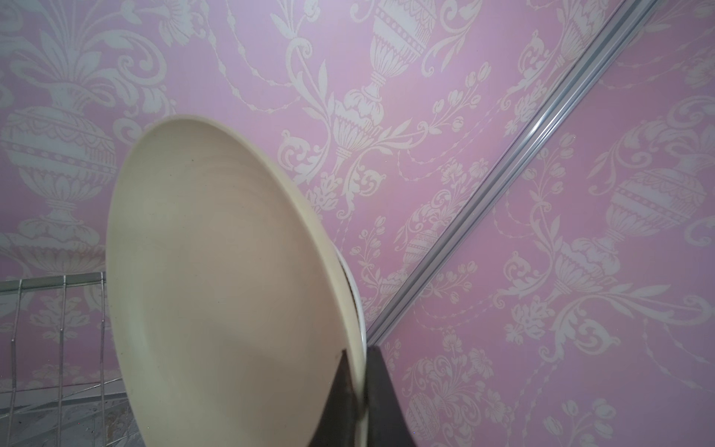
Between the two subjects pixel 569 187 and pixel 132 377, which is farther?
pixel 569 187

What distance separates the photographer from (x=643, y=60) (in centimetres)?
39.0

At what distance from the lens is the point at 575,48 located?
0.416m

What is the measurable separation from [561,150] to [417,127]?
28.0 centimetres

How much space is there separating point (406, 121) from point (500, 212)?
28.5 centimetres

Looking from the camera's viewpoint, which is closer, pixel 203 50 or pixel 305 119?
pixel 203 50

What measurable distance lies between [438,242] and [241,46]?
49.0 centimetres

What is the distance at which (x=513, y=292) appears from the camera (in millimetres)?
471

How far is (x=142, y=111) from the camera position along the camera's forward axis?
261 millimetres

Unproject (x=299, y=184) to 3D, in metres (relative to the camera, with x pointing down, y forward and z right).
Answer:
(-0.048, 0.374, -0.088)

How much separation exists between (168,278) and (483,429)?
57.0 cm

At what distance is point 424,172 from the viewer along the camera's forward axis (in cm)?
45.2

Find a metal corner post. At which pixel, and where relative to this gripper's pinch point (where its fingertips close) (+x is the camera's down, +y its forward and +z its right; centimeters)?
(503,185), offset (-11.2, 41.2, 29.1)

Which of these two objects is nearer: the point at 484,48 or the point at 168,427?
the point at 168,427

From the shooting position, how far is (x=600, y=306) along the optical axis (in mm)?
375

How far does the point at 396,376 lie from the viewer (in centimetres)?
64.1

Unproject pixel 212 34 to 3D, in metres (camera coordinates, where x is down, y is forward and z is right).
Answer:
(-0.171, 0.249, -0.145)

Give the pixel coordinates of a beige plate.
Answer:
(216,294)

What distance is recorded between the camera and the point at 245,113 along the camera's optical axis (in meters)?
0.296
